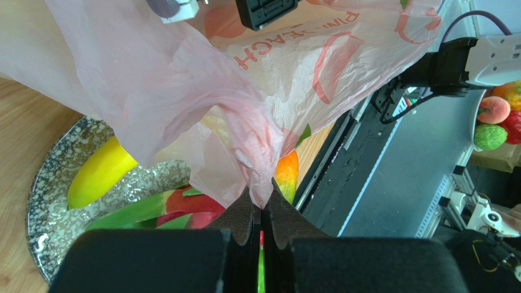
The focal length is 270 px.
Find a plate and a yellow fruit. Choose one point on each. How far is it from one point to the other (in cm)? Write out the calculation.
Plate: pixel (57, 225), depth ≈ 23.8 cm
Yellow fruit: pixel (111, 162), depth ≈ 22.9 cm
Difference in the image plane ≈ 8.0 cm
Depth difference = 23.8 - 22.9 = 0.9 cm
Straight-line distance = √(difference in the image plane² + depth difference²) = √(8.0² + 0.9²) = 8.1 cm
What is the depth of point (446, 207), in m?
0.780
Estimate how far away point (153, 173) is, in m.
0.284
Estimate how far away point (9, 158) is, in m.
0.221
